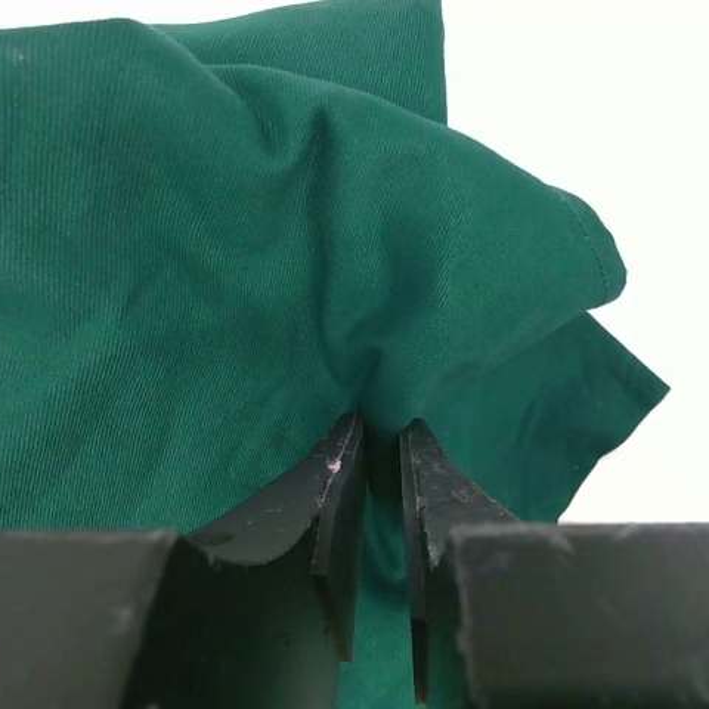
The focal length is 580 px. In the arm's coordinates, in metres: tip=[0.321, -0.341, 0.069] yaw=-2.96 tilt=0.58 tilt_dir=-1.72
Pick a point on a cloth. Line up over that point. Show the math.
Cloth: pixel (216, 237)
Spot straight below the gripper: (357, 361)
Gap right in the picture: about -0.036 m
Gap up in the picture: about 0.049 m
Picture right, in the arm's axes = (cos(yaw), sin(yaw)) = (cos(-2.96), sin(-2.96)) = (-0.984, -0.181)
Picture up, in the arm's axes = (-sin(yaw), cos(yaw)) = (0.181, -0.984)
Move = gap right * picture right + gap up * picture up = -0.036 * (-0.984, -0.181) + 0.049 * (0.181, -0.984) = (0.044, -0.042) m
Goal = tip + move = (0.321, -0.341) + (0.044, -0.042) = (0.365, -0.383) m
Distance to move = sqrt(0.044^2 + (-0.042)^2) = 0.061 m
Lined up to begin with (within 0.02 m)? 0.061 >= 0.02, so no
